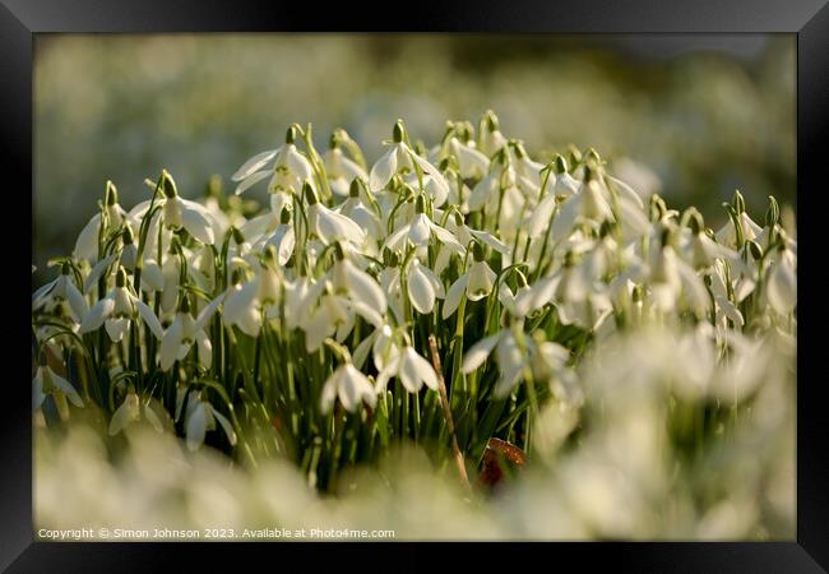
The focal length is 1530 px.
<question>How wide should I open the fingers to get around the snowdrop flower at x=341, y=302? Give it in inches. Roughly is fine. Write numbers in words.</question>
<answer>One inch</answer>
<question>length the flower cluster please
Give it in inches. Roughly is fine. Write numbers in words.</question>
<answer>Twelve inches</answer>
